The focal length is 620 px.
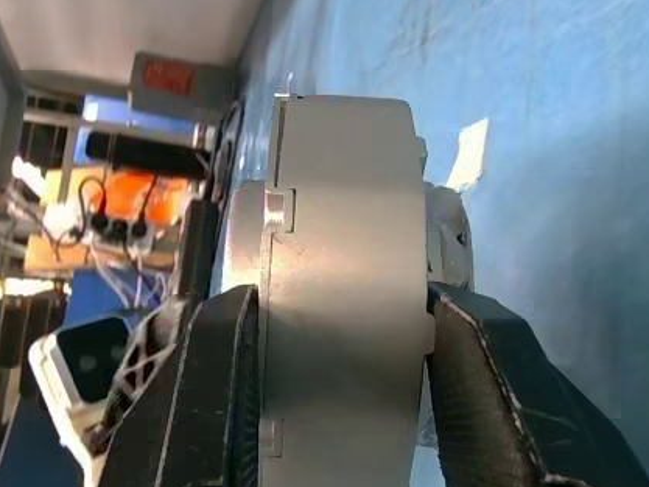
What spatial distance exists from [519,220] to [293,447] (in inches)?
4.94

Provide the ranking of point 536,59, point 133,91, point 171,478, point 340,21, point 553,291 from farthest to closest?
point 133,91 → point 340,21 → point 536,59 → point 553,291 → point 171,478

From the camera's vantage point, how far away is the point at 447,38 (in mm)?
272

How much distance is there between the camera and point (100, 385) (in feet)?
0.899

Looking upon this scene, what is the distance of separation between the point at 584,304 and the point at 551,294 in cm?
1.3

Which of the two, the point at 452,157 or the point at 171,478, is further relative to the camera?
the point at 452,157

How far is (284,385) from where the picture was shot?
0.091 meters

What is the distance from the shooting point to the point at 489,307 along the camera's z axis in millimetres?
83

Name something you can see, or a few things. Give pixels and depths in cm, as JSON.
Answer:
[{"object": "housing", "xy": [338, 369], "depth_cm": 9.1}]

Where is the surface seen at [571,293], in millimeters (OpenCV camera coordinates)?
(64, 13, 166)

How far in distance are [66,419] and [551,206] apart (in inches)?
8.51

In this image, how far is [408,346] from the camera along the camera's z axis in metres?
0.090

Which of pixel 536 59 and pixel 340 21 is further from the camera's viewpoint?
pixel 340 21

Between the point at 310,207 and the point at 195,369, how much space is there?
3.3 centimetres

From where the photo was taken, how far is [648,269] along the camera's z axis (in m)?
0.144

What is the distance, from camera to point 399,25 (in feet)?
1.098

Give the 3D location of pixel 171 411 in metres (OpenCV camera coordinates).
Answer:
(-0.017, 0.019, 0.067)

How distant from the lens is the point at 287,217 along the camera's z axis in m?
0.093
